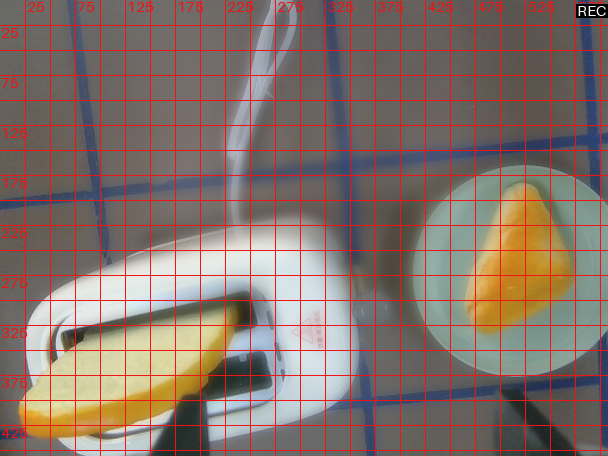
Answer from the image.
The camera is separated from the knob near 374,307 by 31.9cm.
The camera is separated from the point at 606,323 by 43.6cm.
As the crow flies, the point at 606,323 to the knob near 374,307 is 26.8cm.
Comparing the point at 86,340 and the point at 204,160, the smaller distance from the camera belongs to the point at 86,340.
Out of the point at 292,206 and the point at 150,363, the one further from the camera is the point at 292,206.
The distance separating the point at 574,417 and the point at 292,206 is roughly 35.8cm.
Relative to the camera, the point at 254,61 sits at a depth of 43.0cm.
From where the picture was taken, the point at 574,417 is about 46.6cm away.
